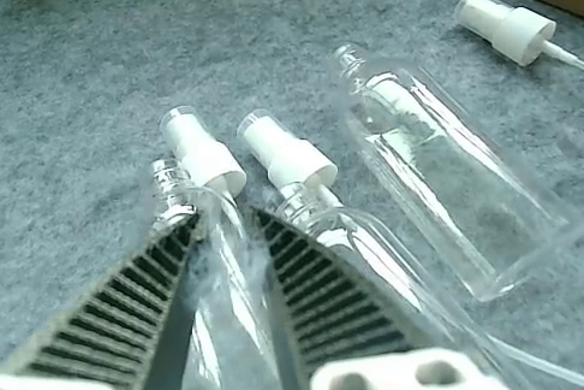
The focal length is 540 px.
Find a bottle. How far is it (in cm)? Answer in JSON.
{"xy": [489, 218], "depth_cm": 21.0}
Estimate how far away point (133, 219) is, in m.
0.221
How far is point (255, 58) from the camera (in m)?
0.274
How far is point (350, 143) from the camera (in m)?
0.237
